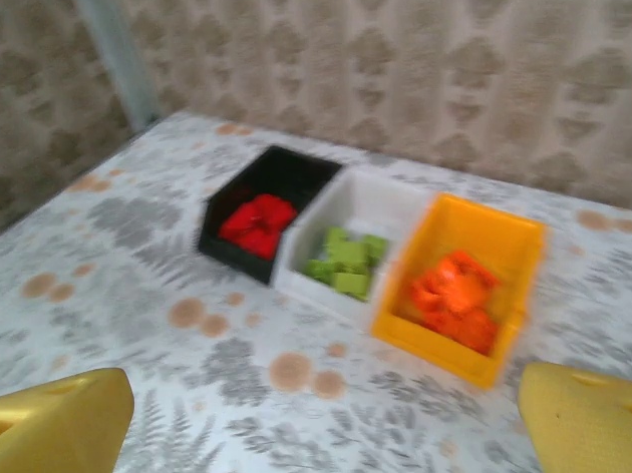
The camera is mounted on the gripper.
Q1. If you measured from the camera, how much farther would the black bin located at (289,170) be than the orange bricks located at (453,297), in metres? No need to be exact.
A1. approximately 0.16 metres

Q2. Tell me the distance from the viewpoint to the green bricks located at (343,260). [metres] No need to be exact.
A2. approximately 0.44 metres

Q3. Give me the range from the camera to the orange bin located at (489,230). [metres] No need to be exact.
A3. approximately 0.43 metres

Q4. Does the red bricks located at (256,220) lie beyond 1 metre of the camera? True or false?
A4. false

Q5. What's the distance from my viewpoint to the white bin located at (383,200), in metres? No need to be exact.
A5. approximately 0.50 metres

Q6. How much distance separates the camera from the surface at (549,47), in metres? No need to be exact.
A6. approximately 0.45 metres

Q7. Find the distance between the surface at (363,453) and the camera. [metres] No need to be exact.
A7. approximately 0.34 metres

